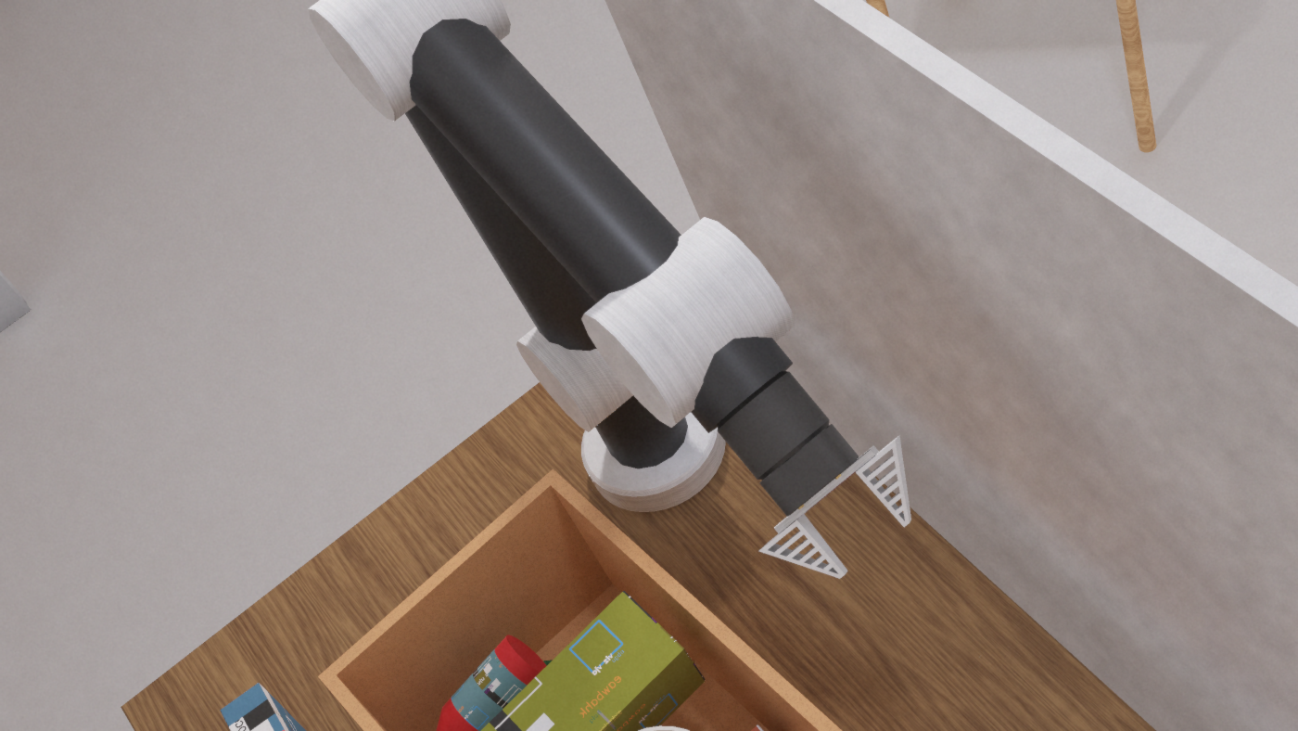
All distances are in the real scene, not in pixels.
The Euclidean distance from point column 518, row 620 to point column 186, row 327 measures 6.6 ft.
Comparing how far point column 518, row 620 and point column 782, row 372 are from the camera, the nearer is point column 782, row 372.
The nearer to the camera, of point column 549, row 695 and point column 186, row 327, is point column 549, row 695.
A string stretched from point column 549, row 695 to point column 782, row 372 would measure 1.1 ft.
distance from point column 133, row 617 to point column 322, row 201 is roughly 2.9 ft
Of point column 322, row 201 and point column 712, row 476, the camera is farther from point column 322, row 201.
